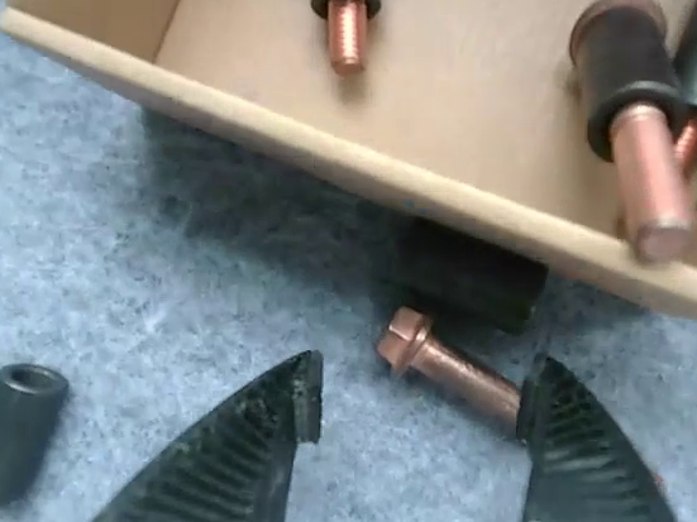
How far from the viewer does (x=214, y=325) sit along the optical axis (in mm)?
159

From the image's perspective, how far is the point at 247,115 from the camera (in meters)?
0.10

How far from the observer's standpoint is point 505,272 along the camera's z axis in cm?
12.8

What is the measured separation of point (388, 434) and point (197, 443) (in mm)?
65

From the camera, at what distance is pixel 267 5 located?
15.7 cm

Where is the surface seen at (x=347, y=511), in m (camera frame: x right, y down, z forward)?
(0.000, 0.065, 0.149)

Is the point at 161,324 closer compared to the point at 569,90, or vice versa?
the point at 569,90

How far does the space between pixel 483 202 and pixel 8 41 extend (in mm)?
161

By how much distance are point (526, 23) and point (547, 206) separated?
0.05 meters

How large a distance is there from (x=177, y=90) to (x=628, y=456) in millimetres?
102

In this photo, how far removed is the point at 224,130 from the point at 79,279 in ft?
0.24

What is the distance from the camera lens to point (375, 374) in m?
0.15

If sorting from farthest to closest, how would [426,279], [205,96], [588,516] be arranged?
[426,279] > [205,96] > [588,516]

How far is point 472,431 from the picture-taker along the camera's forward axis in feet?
0.47

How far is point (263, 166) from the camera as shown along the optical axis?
15.8 cm

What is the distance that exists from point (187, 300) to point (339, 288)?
1.71 inches

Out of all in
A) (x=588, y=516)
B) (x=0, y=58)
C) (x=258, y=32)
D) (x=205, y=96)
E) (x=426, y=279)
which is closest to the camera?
(x=588, y=516)

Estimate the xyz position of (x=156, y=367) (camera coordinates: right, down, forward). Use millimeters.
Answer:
(-54, 30, 163)

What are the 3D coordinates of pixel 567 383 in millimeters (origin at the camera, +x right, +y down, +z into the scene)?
(44, 24, 113)

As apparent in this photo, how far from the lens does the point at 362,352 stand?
5.91 inches

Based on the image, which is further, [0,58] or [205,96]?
[0,58]

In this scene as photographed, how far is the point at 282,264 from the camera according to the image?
0.511 feet

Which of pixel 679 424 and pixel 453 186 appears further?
pixel 679 424
